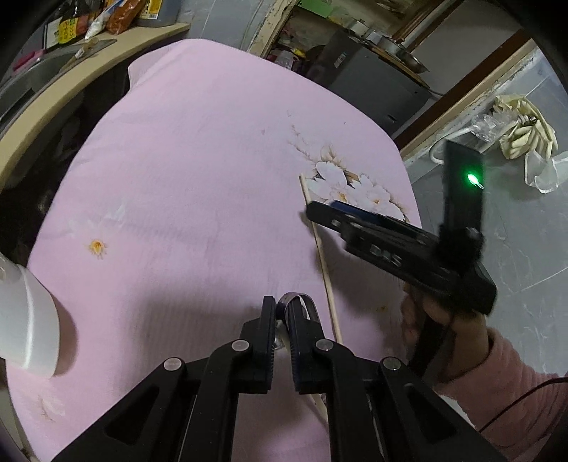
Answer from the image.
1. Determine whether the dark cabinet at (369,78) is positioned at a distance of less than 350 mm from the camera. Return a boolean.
false
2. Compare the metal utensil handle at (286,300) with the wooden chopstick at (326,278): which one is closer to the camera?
the metal utensil handle
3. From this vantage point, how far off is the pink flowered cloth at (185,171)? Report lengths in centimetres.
17.8 cm
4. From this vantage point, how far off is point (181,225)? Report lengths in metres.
0.160 m
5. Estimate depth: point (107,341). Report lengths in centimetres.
10.4 cm
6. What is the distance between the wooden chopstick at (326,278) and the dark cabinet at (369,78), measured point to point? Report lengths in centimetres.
105.8 cm
